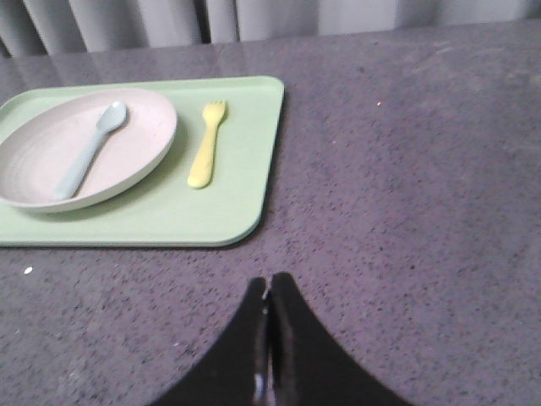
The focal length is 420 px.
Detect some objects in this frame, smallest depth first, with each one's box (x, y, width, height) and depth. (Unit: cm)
1. green tray: [0, 76, 284, 170], 38.4 cm
2. pink plate: [0, 88, 178, 124], 47.1 cm
3. yellow spoon: [188, 102, 39, 87], 48.5 cm
4. light blue spoon: [53, 102, 75, 98], 49.9 cm

